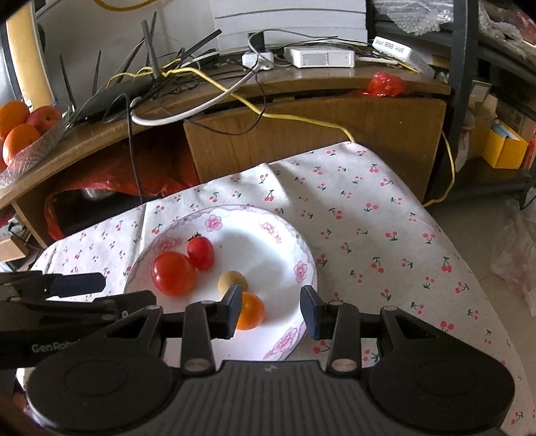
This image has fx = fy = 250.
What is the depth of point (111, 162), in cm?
38.3
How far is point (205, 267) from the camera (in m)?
0.234
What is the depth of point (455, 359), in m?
0.049
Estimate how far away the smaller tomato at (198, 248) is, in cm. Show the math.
True size ≈ 3.7 cm
Edges: (193, 235), (208, 270)
Apparent size = √((208 - 193)² + (270 - 235)²) = 38 px
Depth = focal length × true size / apparent size = 250 × 3.7 / 38 = 24.3 cm
